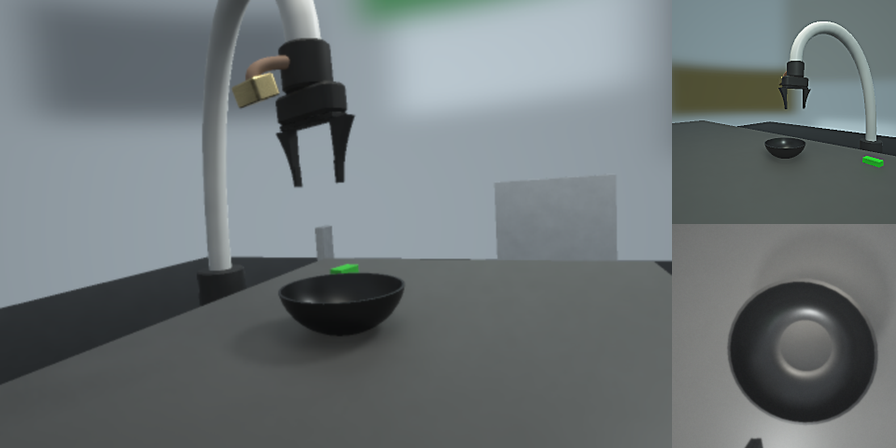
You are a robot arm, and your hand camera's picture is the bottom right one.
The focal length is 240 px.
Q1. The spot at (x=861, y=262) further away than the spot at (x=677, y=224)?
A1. nope

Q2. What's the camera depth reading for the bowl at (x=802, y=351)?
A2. 261 millimetres

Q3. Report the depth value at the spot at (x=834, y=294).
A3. 211 millimetres

